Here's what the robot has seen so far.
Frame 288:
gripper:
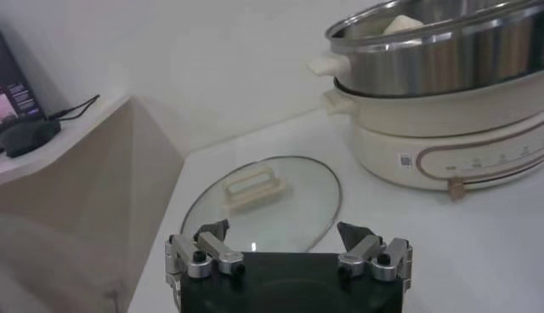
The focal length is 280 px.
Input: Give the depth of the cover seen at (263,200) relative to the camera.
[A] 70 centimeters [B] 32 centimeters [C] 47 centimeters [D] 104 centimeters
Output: [C] 47 centimeters
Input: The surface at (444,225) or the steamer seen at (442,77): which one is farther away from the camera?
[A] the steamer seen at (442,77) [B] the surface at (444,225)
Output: [B] the surface at (444,225)
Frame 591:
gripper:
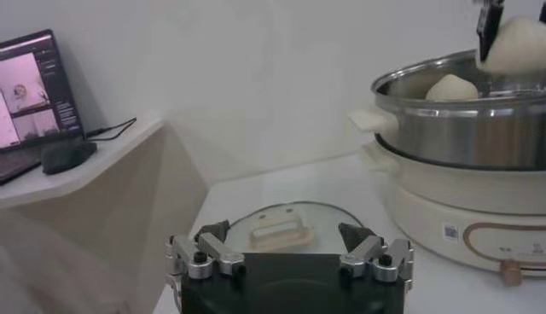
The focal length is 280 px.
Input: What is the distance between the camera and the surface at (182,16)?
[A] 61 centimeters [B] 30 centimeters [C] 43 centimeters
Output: [A] 61 centimeters
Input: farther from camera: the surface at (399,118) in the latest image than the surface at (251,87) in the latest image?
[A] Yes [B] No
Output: [B] No
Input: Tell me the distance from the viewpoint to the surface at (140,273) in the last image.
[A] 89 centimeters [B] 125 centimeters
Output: [A] 89 centimeters
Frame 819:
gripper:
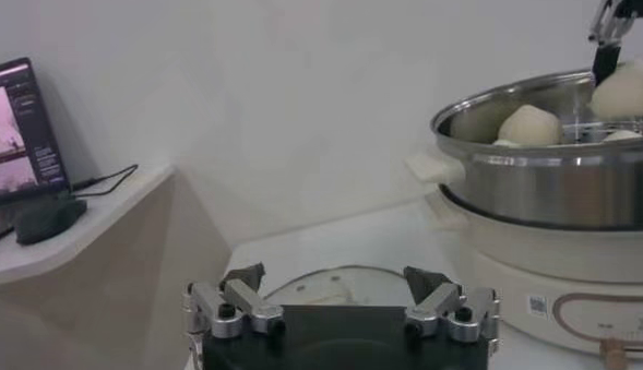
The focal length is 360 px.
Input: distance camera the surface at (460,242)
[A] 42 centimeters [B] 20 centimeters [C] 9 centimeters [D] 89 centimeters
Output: [A] 42 centimeters
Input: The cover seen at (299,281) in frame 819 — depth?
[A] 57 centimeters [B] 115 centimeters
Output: [A] 57 centimeters
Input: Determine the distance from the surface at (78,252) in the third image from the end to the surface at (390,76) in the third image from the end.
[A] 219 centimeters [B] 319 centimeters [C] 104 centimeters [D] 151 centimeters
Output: [C] 104 centimeters
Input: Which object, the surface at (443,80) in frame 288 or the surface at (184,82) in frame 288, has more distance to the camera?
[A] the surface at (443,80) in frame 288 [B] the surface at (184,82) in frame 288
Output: [B] the surface at (184,82) in frame 288
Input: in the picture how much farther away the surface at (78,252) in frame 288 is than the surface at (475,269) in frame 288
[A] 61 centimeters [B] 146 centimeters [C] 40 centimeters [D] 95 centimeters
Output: [A] 61 centimeters
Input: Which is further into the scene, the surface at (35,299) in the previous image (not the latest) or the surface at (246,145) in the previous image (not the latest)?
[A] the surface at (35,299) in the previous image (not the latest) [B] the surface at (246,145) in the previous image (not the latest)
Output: [A] the surface at (35,299) in the previous image (not the latest)
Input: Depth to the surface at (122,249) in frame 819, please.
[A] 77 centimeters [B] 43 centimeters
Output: [A] 77 centimeters
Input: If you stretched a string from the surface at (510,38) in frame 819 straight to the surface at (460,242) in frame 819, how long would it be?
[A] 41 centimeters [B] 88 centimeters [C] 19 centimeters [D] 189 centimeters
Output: [A] 41 centimeters
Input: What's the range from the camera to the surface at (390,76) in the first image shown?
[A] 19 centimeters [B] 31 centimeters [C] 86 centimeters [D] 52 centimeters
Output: [B] 31 centimeters
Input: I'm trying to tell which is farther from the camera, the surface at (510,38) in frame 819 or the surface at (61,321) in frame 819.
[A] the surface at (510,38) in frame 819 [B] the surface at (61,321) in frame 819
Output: [B] the surface at (61,321) in frame 819
